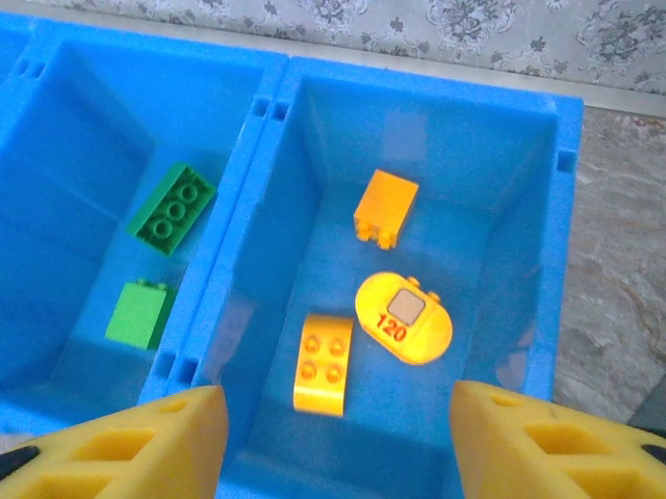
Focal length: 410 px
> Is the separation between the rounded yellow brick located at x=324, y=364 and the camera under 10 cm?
No
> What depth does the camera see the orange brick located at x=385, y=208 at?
Approximately 27.1 cm
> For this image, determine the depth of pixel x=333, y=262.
Approximately 29.5 cm
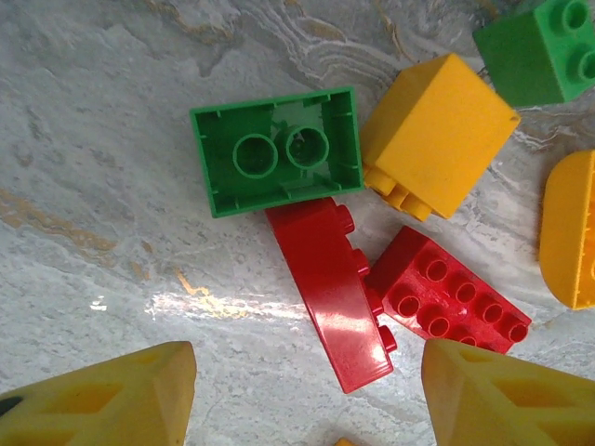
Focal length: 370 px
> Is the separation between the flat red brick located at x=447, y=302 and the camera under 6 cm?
No
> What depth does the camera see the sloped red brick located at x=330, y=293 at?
Approximately 11.3 cm
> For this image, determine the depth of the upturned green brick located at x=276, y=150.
Approximately 10.9 cm
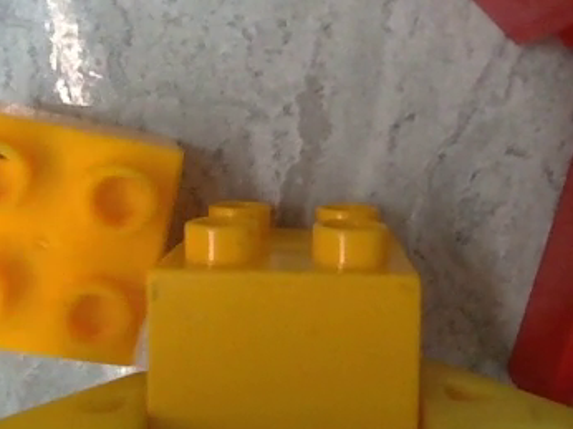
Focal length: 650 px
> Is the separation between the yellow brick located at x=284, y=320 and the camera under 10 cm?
Yes
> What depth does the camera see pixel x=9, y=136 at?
Approximately 9.0 cm
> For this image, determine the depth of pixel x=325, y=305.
Approximately 7.6 cm
